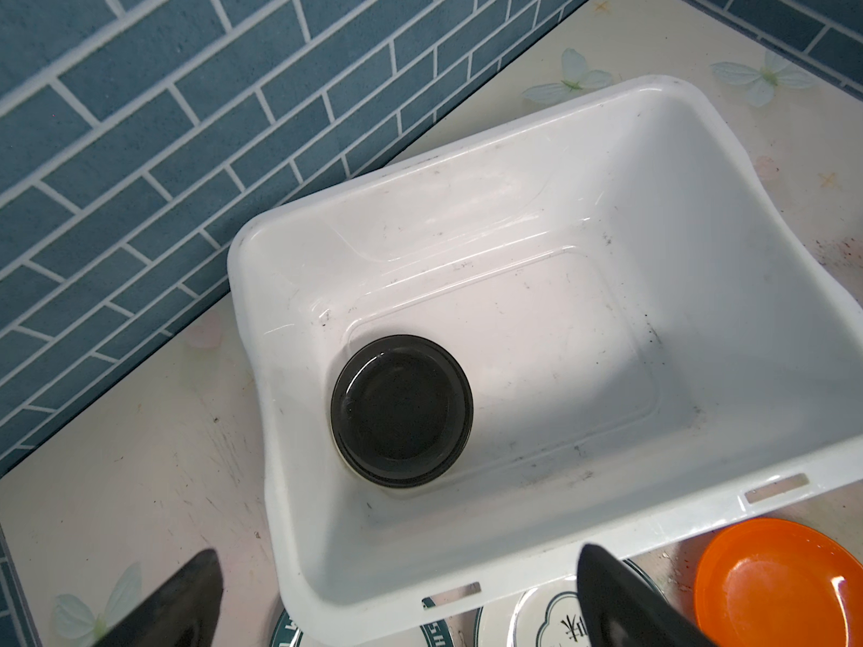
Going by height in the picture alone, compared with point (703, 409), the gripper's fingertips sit lower.
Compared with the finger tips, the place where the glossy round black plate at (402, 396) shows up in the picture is higher.
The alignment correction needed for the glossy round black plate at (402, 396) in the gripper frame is 1.0 cm right and 12.8 cm down.
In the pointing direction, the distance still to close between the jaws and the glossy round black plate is 27.1 cm.
